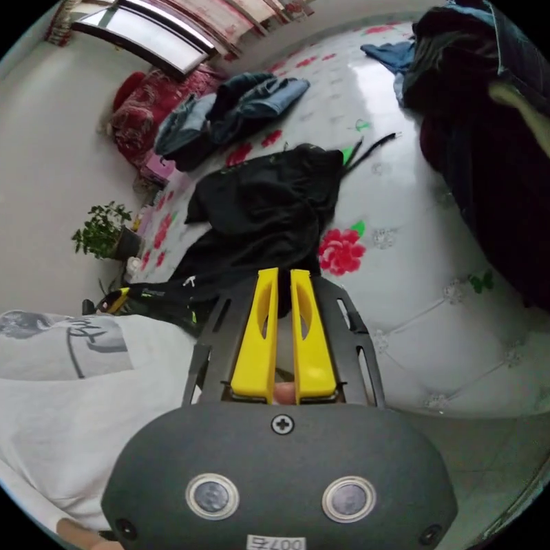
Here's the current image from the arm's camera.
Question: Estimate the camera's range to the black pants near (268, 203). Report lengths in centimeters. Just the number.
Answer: 38.3

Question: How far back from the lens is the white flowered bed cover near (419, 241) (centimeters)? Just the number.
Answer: 21.3

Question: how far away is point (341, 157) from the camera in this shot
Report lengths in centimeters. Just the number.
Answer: 31.3

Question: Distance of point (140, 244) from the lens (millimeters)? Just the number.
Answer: 1032

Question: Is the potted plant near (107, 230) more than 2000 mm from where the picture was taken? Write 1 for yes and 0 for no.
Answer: 0

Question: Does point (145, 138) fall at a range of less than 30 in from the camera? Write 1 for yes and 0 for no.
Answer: 0

